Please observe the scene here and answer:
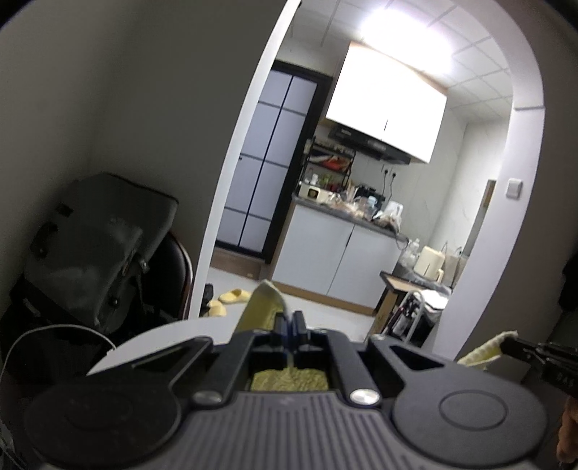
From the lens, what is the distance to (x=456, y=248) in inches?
84.30

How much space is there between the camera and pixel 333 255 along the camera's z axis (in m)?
2.12

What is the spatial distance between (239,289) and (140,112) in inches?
58.09

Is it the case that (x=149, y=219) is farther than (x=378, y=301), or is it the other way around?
(x=378, y=301)

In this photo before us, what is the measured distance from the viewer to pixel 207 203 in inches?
29.92

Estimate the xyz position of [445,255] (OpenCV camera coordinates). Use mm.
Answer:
(1403, 5, 2040)

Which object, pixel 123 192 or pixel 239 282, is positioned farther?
pixel 239 282

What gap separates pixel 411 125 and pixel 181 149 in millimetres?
1967

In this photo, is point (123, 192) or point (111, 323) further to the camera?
point (123, 192)

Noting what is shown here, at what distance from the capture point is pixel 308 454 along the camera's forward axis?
3.7cm

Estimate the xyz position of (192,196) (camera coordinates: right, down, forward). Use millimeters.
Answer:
(-279, -173, 747)

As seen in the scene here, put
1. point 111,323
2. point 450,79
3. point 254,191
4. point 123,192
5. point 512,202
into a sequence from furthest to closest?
point 254,191 → point 450,79 → point 512,202 → point 123,192 → point 111,323

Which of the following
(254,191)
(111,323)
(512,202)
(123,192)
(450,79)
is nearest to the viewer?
(111,323)

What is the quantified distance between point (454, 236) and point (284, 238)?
165.4cm

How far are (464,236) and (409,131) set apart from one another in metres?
1.08

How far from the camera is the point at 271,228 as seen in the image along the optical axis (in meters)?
2.61

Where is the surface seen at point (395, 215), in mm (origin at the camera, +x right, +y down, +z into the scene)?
(937, -333, 2115)

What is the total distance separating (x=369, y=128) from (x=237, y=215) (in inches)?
57.73

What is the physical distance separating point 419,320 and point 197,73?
1461 millimetres

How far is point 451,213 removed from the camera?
2313mm

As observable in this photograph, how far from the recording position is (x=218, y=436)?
4.1cm

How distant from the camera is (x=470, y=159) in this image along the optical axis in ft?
6.96

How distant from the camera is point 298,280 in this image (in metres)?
2.20
